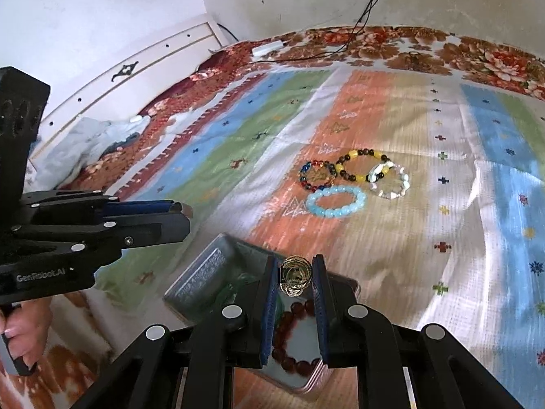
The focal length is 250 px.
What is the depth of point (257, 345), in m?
0.069
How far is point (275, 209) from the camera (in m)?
0.340
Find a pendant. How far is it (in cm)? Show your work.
Position in the image: (296, 275)
Endpoints: (295, 255), (295, 296)
Span in the image = 296 - 255 = 41 px
True span ≈ 2.1 cm
Depth = focal length · true span / span in the image = 250 · 2.1 / 41 = 12.8 cm
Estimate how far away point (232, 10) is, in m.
1.004
